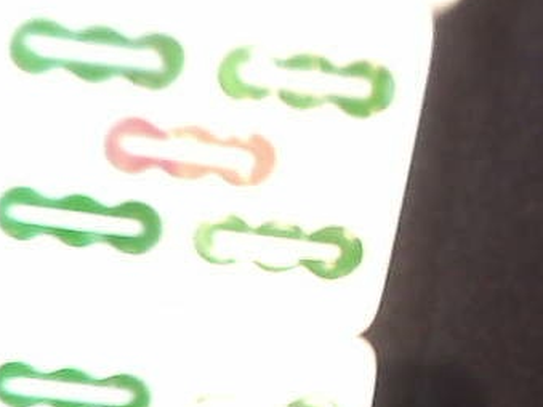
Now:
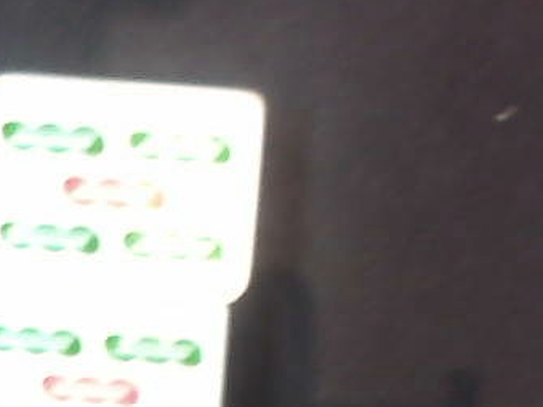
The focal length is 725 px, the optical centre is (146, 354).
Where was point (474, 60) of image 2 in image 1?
out of view
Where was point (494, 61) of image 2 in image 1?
out of view
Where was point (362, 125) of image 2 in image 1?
out of view
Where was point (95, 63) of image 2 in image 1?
out of view
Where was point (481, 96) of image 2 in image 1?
out of view
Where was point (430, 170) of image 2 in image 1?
out of view
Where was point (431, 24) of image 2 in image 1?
out of view
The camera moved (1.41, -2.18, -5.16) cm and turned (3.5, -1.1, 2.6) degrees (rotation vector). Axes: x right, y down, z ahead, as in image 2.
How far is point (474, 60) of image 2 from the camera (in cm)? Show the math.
Match in image 1: out of view, so can't triangulate
Estimated depth: about 13.4 cm
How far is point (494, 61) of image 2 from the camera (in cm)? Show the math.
Match in image 1: out of view, so can't triangulate
Estimated depth: about 13.4 cm
